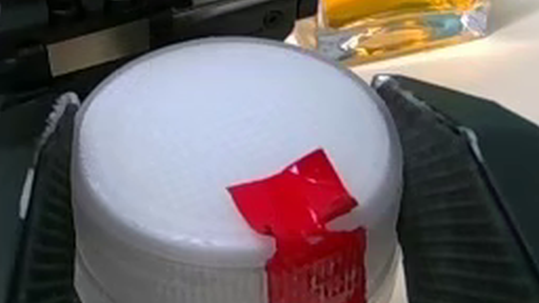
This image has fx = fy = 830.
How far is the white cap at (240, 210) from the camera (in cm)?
8.6
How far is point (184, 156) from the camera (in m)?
0.088
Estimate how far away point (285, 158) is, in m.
0.086
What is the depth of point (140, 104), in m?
0.097
